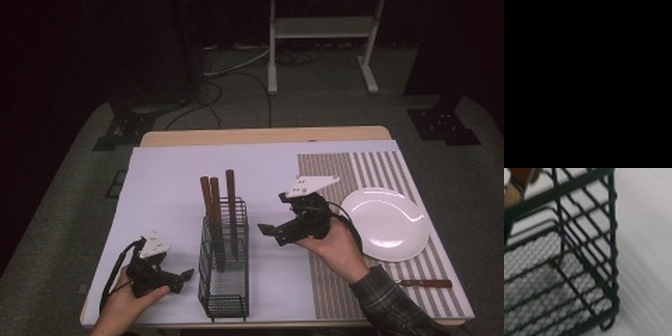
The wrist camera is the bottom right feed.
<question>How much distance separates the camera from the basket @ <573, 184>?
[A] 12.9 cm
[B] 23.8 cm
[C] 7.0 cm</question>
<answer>[A] 12.9 cm</answer>
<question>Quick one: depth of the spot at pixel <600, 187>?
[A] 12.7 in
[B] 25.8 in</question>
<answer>[A] 12.7 in</answer>
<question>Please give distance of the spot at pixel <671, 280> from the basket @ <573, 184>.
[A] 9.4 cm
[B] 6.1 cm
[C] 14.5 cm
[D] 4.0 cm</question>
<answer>[C] 14.5 cm</answer>
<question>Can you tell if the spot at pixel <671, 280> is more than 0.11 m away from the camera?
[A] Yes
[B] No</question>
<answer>[A] Yes</answer>
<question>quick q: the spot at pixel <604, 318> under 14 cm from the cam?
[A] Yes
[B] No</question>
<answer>[B] No</answer>
